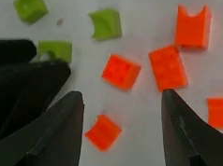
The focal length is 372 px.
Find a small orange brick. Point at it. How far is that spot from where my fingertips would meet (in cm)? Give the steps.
Where the fingertips would meet: at (121, 98), depth ≈ 14.9 cm
Small orange brick: at (103, 132), depth ≈ 22.3 cm
Forward = object depth − fingertip depth = 22.3 − 14.9 = 7.4 cm
Right of the fingertips ≈ -1.4 cm
Down from the fingertips ≈ 3.1 cm
Total distance = √(forward² + right² + down²) = √(7.4² + (-1.4)² + 3.1²) = 8.1 cm
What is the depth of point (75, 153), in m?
0.127
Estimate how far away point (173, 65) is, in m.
0.207
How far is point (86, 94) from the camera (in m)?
0.237
